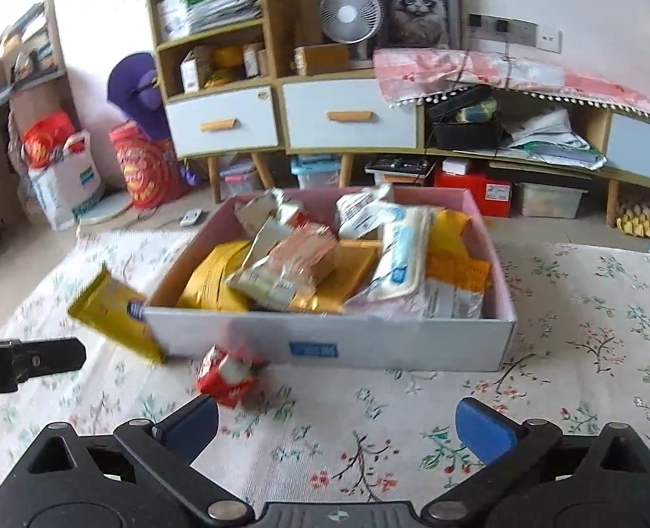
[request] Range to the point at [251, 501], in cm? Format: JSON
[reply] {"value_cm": 17.2}
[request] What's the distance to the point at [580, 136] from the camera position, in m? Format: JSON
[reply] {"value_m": 0.902}
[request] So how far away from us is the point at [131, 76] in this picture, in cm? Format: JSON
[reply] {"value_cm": 106.7}
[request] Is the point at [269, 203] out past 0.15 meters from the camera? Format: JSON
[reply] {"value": true}
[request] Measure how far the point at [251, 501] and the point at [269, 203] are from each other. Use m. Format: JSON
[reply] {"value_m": 0.266}
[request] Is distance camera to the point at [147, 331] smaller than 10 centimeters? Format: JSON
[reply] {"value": false}
